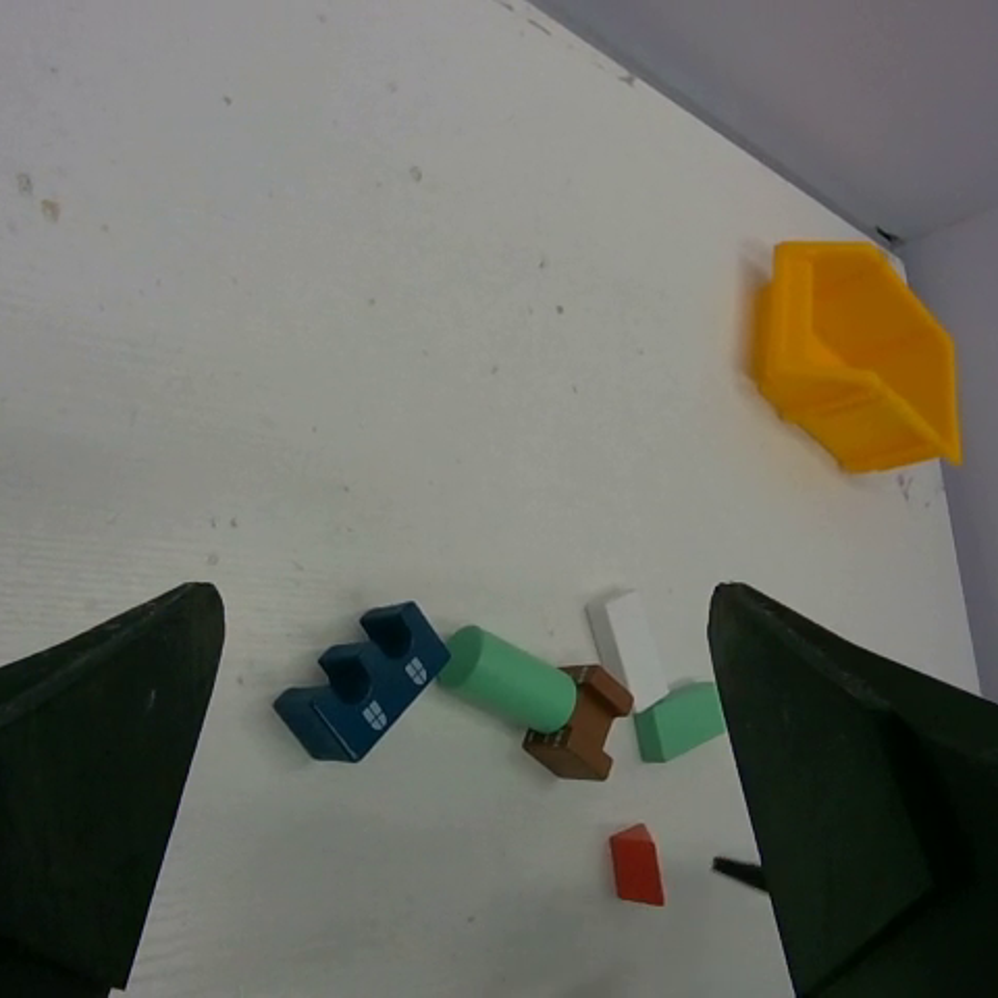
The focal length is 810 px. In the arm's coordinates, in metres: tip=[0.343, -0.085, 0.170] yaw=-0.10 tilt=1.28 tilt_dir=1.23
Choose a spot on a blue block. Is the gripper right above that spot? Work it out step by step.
Blue block: at (337, 718)
Going straight down, the gripper lands at: (152, 713)
Error right in the image ≈ 0.054 m
Error up in the image ≈ 0.000 m
Image right, in the arm's axes = (cos(yaw), sin(yaw)) = (cos(-0.10), sin(-0.10)) = (0.995, -0.100)
Image up, in the arm's axes = (-sin(yaw), cos(yaw)) = (0.100, 0.995)
Move = error right · image right + error up · image up = 0.054 · (0.995, -0.100) + 0.000 · (0.100, 0.995) = (0.054, -0.005) m
Goal = tip + move = (0.343, -0.085) + (0.054, -0.005) = (0.397, -0.090) m
Distance to move = √(0.054² + (-0.005)²) = 0.054 m
Lined up (within 0.02 m)? 0.054 ≥ 0.02, so no
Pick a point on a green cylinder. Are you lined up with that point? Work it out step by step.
Green cylinder: at (500, 676)
Going straight down, the gripper lands at: (152, 713)
Error right in the image ≈ 0.131 m
Error up in the image ≈ 0.022 m
Image right, in the arm's axes = (cos(yaw), sin(yaw)) = (cos(-0.10), sin(-0.10)) = (0.995, -0.100)
Image up, in the arm's axes = (-sin(yaw), cos(yaw)) = (0.100, 0.995)
Move = error right · image right + error up · image up = 0.131 · (0.995, -0.100) + 0.022 · (0.100, 0.995) = (0.133, 0.009) m
Goal = tip + move = (0.343, -0.085) + (0.133, 0.009) = (0.476, -0.076) m
Distance to move = √(0.133² + 0.009²) = 0.133 m
Lined up (within 0.02 m)? 0.133 ≥ 0.02, so no
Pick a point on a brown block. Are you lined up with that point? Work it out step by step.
Brown block: at (574, 753)
Going straight down, the gripper lands at: (152, 713)
Error right in the image ≈ 0.176 m
Error up in the image ≈ -0.008 m
Image right, in the arm's axes = (cos(yaw), sin(yaw)) = (cos(-0.10), sin(-0.10)) = (0.995, -0.100)
Image up, in the arm's axes = (-sin(yaw), cos(yaw)) = (0.100, 0.995)
Move = error right · image right + error up · image up = 0.176 · (0.995, -0.100) + (-0.008) · (0.100, 0.995) = (0.174, -0.026) m
Goal = tip + move = (0.343, -0.085) + (0.174, -0.026) = (0.517, -0.111) m
Distance to move = √(0.174² + (-0.026)²) = 0.176 m
Lined up (within 0.02 m)? 0.176 ≥ 0.02, so no
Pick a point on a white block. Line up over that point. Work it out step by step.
White block: at (620, 624)
Going straight down, the gripper lands at: (152, 713)
Error right in the image ≈ 0.229 m
Error up in the image ≈ 0.060 m
Image right, in the arm's axes = (cos(yaw), sin(yaw)) = (cos(-0.10), sin(-0.10)) = (0.995, -0.100)
Image up, in the arm's axes = (-sin(yaw), cos(yaw)) = (0.100, 0.995)
Move = error right · image right + error up · image up = 0.229 · (0.995, -0.100) + 0.060 · (0.100, 0.995) = (0.234, 0.037) m
Goal = tip + move = (0.343, -0.085) + (0.234, 0.037) = (0.577, -0.048) m
Distance to move = √(0.234² + 0.037²) = 0.237 m
Already lined up (within 0.02 m)? 0.237 ≥ 0.02, so no
